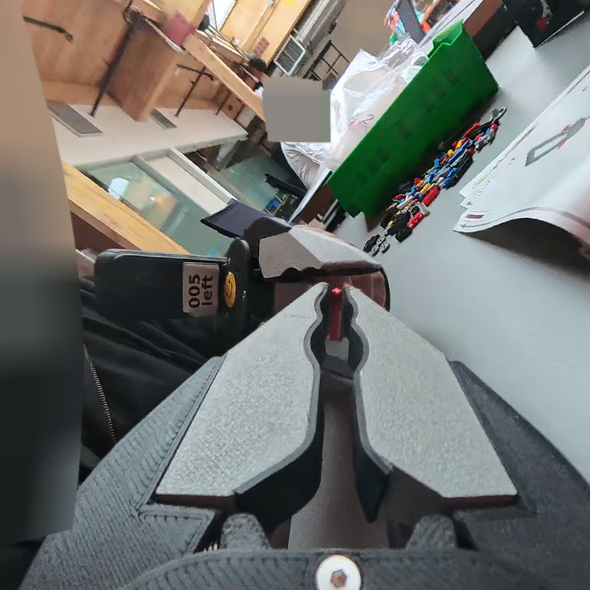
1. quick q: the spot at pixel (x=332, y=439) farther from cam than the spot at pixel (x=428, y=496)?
yep
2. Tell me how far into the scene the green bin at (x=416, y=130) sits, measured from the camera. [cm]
57.5
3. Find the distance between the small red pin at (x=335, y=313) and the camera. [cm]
12.5
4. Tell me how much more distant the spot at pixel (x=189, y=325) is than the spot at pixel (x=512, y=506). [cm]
40.2
